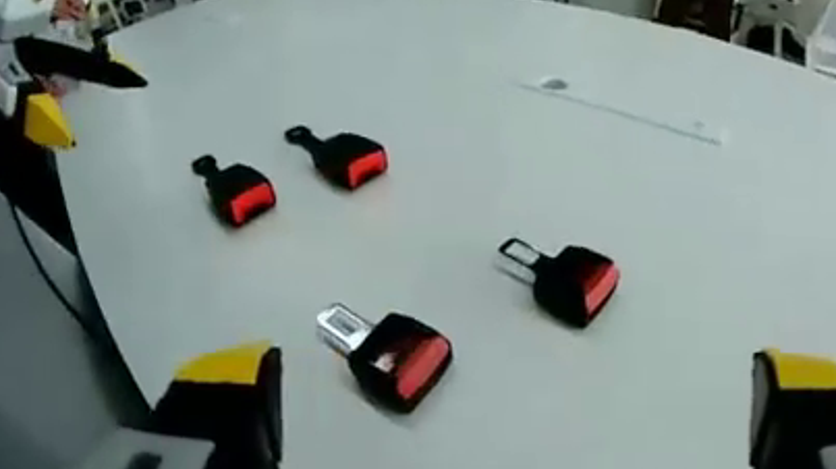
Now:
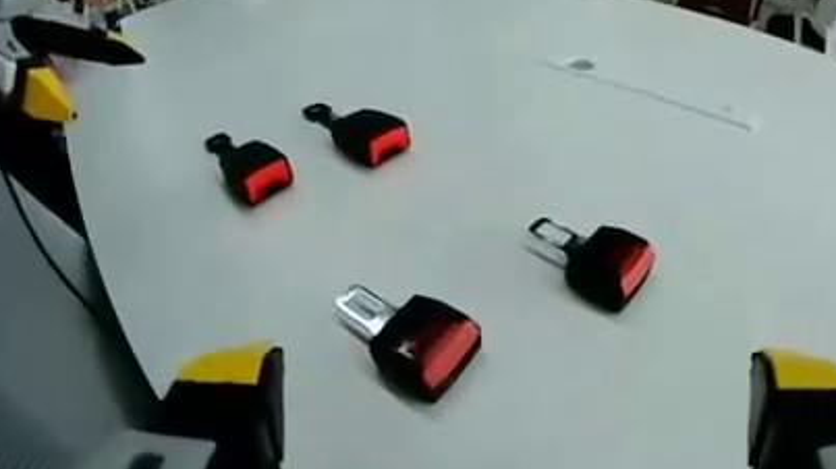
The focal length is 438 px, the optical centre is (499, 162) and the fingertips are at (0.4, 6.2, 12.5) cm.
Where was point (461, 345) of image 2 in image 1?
[432, 360]
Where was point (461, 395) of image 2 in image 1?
[435, 407]
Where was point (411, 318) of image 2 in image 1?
[387, 334]
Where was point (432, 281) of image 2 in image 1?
[406, 299]
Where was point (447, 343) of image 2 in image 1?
[418, 358]
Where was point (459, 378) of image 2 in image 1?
[431, 391]
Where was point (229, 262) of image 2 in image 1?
[215, 281]
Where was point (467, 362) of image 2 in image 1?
[439, 376]
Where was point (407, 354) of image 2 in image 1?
[383, 368]
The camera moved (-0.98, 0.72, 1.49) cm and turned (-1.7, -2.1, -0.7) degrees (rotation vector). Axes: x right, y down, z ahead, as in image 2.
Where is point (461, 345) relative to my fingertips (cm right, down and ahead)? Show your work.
Same point in image 1: (432, 360)
Lens distortion: too large to triangulate
Estimated depth ≈ 21.5 cm
Right of the camera ≈ -2.0 cm
Down from the camera ≈ 9.6 cm
From the fingertips = (right, down, depth) - fingertips = (-2.0, 9.6, 21.5) - (0.4, 6.2, 12.5) = (-2.4, 3.4, 9.0) cm
Would the fingertips close on that exact spot? no
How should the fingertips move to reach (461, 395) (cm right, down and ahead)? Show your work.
Same point in image 1: (435, 407)
Lens distortion: too large to triangulate
Estimated depth ≈ 21.1 cm
Right of the camera ≈ -2.0 cm
Down from the camera ≈ 12.5 cm
From the fingertips = (right, down, depth) - fingertips = (-2.0, 12.5, 21.1) - (0.4, 6.2, 12.5) = (-2.4, 6.3, 8.6) cm
Would the fingertips close on that exact spot? no
